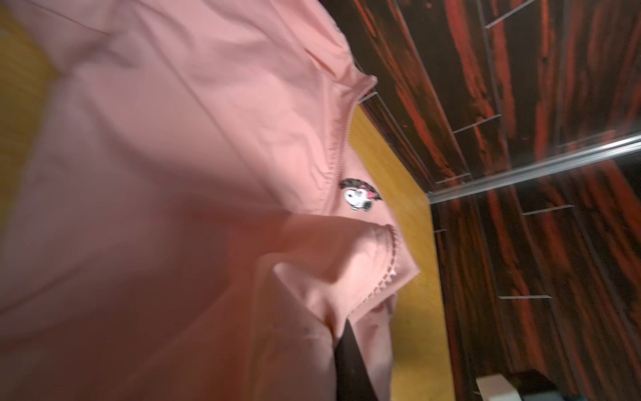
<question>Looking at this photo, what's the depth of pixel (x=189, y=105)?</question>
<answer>17.6 cm.</answer>
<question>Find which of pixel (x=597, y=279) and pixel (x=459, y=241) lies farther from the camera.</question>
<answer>Pixel (x=459, y=241).</answer>
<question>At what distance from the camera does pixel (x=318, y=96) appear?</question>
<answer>30.5 cm.</answer>
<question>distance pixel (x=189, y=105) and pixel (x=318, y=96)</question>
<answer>17.2 cm.</answer>
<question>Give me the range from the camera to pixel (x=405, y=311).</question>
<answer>48.7 cm.</answer>
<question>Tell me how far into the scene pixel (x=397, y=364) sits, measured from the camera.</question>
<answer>40.9 cm.</answer>
